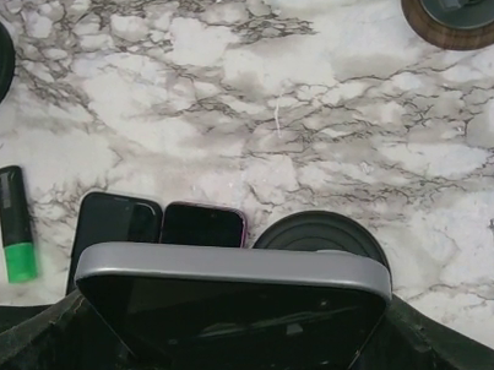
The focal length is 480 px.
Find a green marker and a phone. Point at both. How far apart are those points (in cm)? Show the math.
Green marker: pixel (12, 199), depth ≈ 42.7 cm
Phone: pixel (200, 226), depth ≈ 38.5 cm
Gap in the image plane ≈ 17.5 cm
Depth gap = 42.7 - 38.5 = 4.2 cm
Total distance = √(gap in the image plane² + depth gap²) = √(17.5² + 4.2²) = 18.0 cm
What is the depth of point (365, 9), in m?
0.373
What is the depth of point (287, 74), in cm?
38.6
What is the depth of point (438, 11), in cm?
35.0
